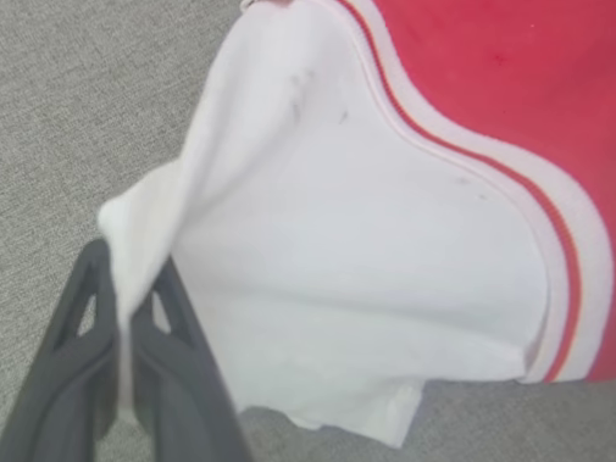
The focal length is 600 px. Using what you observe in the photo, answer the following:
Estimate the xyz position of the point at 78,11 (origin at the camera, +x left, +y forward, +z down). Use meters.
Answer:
(0.091, 0.225, -0.090)

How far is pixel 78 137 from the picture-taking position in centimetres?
20.5

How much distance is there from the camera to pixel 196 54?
0.225 metres

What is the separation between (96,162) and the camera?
0.663 feet

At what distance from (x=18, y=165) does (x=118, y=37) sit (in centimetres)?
6.6

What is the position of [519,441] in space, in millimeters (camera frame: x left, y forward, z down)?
(-63, 205, 65)

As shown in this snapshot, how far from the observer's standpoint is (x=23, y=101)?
206mm

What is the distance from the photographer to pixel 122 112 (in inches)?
8.32

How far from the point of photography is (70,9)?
8.86 inches

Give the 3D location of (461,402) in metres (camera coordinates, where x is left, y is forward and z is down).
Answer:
(-0.046, 0.204, 0.053)

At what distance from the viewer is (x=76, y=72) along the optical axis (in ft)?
0.703

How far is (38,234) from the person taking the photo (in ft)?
0.623

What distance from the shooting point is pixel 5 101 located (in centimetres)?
20.5
